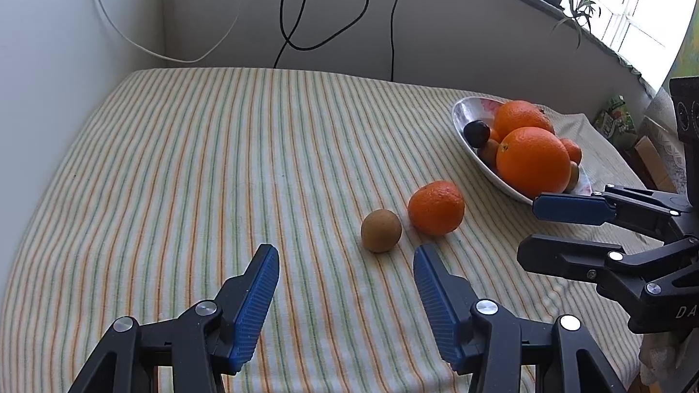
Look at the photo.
### Direction in the image for moving the striped cloth at <207, 167> to the floral plate at <466, 108>? Answer up or down.
up

### From the camera's view, to reach the striped cloth at <207, 167>, which way must the brown kiwi travel horizontally?
left

### As the camera sees it, how much left or right, up or down, and forward or back does the mandarin at <436, 208> need to travel to get to the brown kiwi at <381, 223>? Use cm. Round it. Use signs: + is right and down and forward.
[-4, +1, +0]

### in this photo, which way does the floral plate at <466, 108> have to slide to end up at the striped cloth at <207, 167>: right or left?
left

### Does the mandarin come in narrower than 8.7 cm? Answer yes or no.
Yes.

### Moving the floral plate at <466, 108> so it sits at the striped cloth at <207, 167>: farther from the camera, or closer to the camera?
closer

### Is the brown kiwi narrow enough to fit between the fingers when they open to 5.6 cm? Answer yes or no.
Yes.

